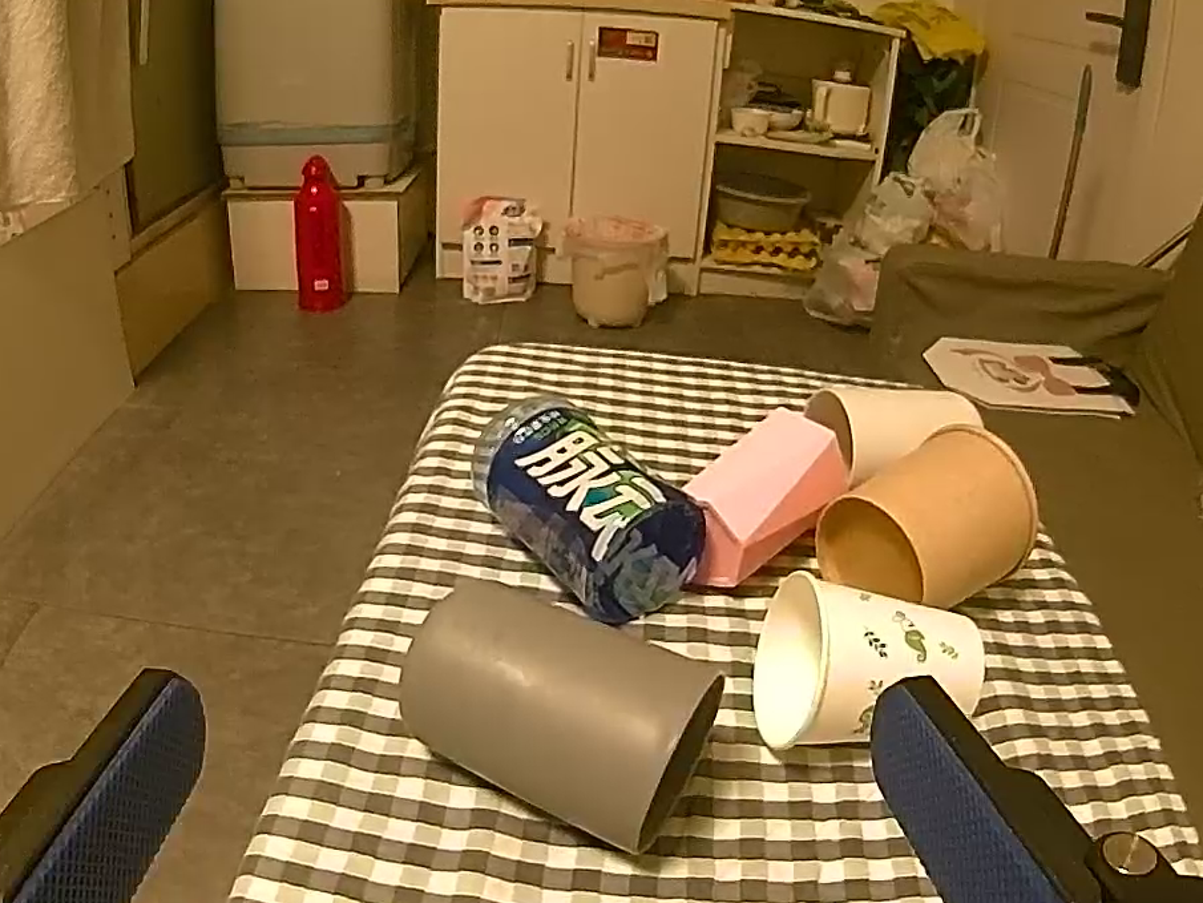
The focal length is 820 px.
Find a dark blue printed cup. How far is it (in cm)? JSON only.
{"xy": [593, 510], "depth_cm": 35.0}
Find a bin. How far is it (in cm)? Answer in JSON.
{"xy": [616, 270], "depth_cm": 188.5}
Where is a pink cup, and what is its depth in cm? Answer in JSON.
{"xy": [766, 496], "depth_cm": 38.6}
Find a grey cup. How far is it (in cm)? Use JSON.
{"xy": [553, 716], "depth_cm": 25.3}
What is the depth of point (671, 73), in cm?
188.2
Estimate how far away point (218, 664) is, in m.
0.988
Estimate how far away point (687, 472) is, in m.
0.488
